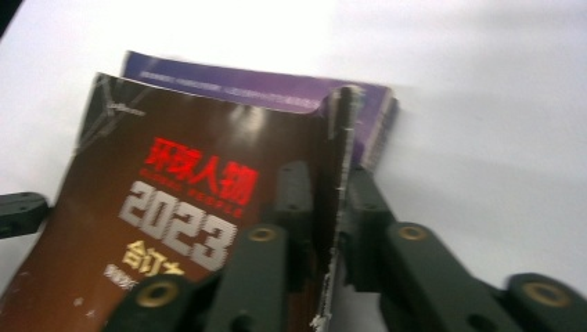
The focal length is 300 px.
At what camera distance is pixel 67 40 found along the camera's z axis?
35.5 cm

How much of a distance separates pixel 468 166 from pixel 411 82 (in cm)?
5.0

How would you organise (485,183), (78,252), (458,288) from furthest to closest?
(78,252)
(485,183)
(458,288)

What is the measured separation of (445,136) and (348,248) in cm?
8.0

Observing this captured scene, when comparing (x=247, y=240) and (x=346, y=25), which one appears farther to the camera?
(x=346, y=25)

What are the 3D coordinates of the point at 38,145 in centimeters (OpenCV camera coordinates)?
(-26.0, -2.1, 30.3)

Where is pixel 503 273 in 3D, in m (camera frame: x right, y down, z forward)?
(0.077, 0.039, 0.110)

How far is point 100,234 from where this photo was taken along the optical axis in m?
0.174

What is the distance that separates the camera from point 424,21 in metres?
0.156

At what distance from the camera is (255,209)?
0.434ft

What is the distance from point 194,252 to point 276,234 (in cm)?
8.7

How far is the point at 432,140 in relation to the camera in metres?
0.135

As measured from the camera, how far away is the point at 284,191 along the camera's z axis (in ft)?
0.287

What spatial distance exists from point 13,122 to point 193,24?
0.889 feet

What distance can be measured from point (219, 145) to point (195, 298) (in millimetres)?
113

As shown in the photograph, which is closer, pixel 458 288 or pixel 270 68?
pixel 458 288

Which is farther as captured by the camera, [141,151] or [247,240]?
[141,151]

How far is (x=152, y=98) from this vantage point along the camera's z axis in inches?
7.35

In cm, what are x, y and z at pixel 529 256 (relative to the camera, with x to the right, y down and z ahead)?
(8.5, 3.3, 10.8)

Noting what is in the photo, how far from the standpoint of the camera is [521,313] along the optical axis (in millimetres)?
52

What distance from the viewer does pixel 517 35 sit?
13.3cm

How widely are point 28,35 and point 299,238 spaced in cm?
54.0

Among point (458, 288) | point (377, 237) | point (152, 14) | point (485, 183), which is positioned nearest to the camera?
point (458, 288)
